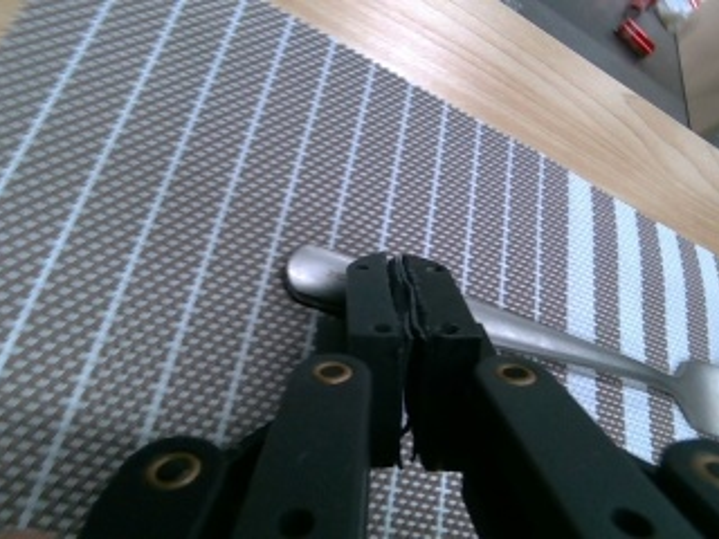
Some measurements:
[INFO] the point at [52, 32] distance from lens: 9.9 centimetres.
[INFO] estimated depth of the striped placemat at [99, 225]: 9.2 centimetres.
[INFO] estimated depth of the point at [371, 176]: 12.7 centimetres.
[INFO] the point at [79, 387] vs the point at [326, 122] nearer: The point at [79, 387].
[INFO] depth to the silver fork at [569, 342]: 13.5 centimetres.
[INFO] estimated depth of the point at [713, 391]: 15.4 centimetres.
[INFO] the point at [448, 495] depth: 10.9 centimetres.
